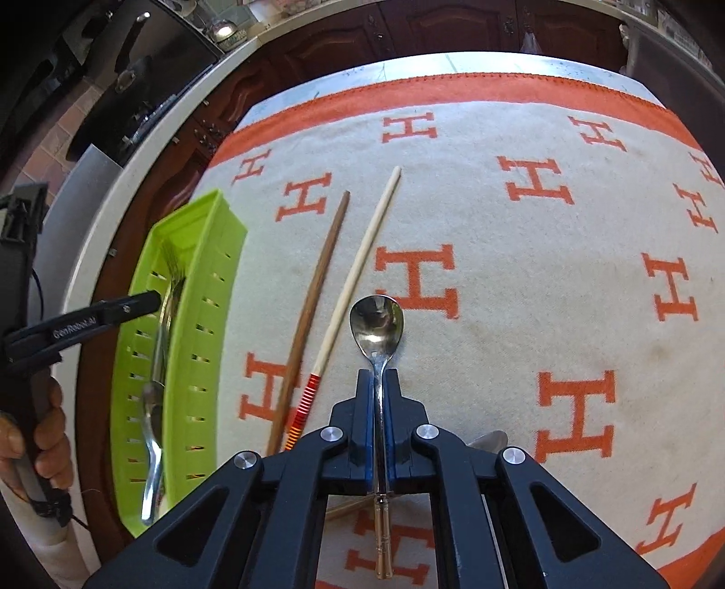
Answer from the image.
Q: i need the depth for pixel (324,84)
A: roughly 301 millimeters
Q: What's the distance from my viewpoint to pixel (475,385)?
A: roughly 127 millimeters
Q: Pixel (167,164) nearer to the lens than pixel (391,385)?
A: no
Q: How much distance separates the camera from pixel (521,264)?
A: roughly 138 millimeters
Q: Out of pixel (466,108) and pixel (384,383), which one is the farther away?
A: pixel (466,108)
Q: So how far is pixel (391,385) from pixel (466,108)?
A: roughly 241 millimeters
